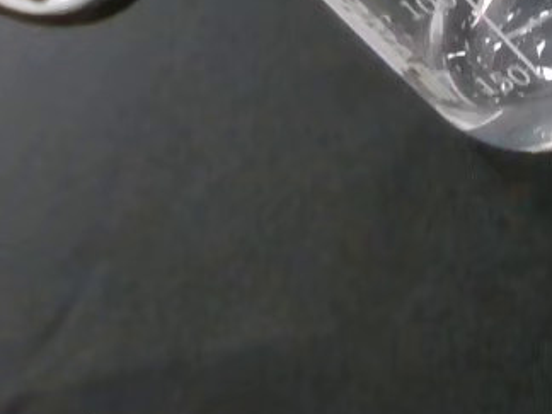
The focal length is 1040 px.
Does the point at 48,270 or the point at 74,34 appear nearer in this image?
the point at 48,270

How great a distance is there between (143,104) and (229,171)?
64mm

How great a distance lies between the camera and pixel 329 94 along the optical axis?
21.9cm

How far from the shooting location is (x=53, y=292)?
10.17 inches

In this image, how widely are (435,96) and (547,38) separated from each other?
2.3cm

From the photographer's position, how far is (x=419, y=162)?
18.5 centimetres

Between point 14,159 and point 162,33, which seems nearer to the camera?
point 162,33

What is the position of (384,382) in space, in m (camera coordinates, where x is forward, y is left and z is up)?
(0.160, -0.016, -0.027)

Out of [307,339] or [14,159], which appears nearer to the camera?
[307,339]

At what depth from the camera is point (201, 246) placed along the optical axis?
220mm

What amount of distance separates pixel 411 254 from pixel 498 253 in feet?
0.056

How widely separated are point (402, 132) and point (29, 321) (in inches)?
4.52

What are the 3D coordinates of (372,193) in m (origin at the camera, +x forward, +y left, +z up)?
(0.189, -0.017, 0.002)

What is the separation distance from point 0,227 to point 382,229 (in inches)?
6.40

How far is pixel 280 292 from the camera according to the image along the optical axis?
0.628ft

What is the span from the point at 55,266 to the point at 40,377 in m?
0.037

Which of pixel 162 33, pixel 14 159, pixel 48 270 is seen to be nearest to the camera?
pixel 48 270

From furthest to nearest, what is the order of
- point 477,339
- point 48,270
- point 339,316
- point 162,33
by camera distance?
point 162,33, point 48,270, point 339,316, point 477,339

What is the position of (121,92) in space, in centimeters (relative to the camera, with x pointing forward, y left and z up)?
(30.2, 4.5, 3.4)

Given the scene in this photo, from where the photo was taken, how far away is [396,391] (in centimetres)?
15.7

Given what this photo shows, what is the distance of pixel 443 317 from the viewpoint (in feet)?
0.521

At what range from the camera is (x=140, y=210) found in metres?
0.250

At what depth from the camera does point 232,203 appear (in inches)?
8.72
